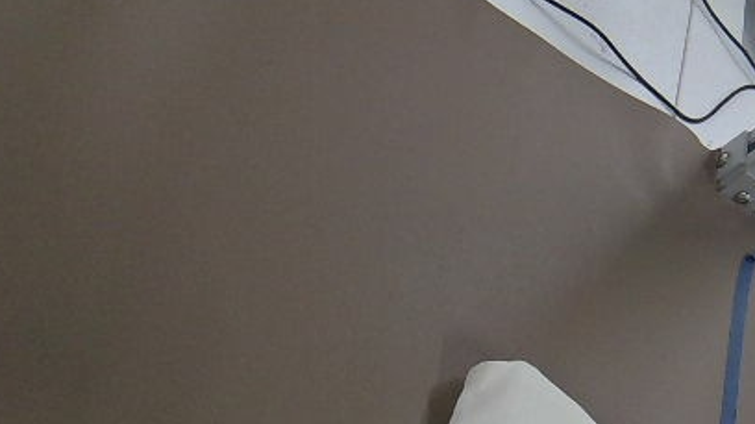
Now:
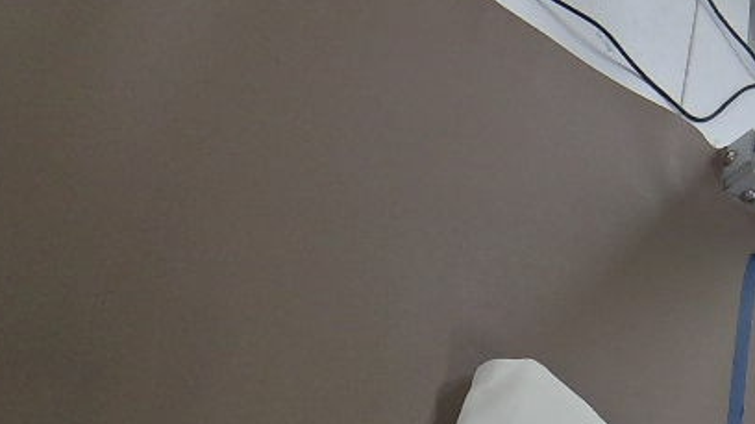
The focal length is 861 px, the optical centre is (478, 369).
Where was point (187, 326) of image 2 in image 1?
[179, 328]
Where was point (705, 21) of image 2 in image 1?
[700, 22]
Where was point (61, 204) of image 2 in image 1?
[52, 206]
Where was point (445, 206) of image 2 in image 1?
[438, 207]
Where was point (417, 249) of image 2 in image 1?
[410, 250]
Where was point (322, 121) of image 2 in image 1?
[315, 122]
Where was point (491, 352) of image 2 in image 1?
[483, 354]
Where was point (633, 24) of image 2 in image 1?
[628, 25]
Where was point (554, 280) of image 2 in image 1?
[547, 281]
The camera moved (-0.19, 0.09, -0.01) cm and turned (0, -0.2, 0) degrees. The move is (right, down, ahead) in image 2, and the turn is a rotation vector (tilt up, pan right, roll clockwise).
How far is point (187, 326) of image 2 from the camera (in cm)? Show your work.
Match in image 1: (179, 328)
Lens distortion: small
Without the rotation = (179, 328) rotated by (0, 0.2, 0) degrees = (182, 328)
Parallax in x = 182 - 187 = -5 px, too small to triangulate
Estimated depth ≈ 31.4 cm
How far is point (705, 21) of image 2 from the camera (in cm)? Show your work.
Match in image 1: (700, 22)
Lens distortion: small
Without the rotation = (700, 22) rotated by (0, 0.2, 0) degrees = (703, 22)
Parallax in x = 703 - 705 = -2 px, too small to triangulate
Estimated depth ≈ 75.2 cm
